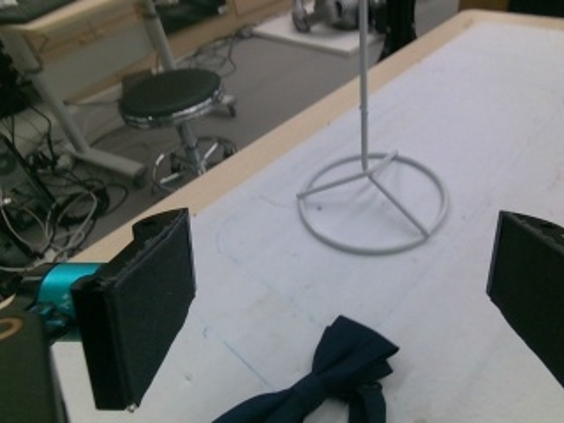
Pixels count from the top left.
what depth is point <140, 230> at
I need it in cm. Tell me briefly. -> Point <140, 230> sits about 9cm away.
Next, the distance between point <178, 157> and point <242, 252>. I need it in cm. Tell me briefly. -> About 120cm, straight-line.
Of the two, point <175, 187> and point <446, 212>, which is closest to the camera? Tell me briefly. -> Point <446, 212> is closer to the camera.
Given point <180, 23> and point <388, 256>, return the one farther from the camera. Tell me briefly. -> Point <180, 23> is the farther one.
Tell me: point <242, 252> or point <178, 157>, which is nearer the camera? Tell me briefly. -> The closer one is point <242, 252>.
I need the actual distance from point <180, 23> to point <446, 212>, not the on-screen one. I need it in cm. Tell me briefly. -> My estimate is 263cm.
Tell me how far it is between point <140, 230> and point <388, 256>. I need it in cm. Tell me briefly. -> Estimated: 25cm.
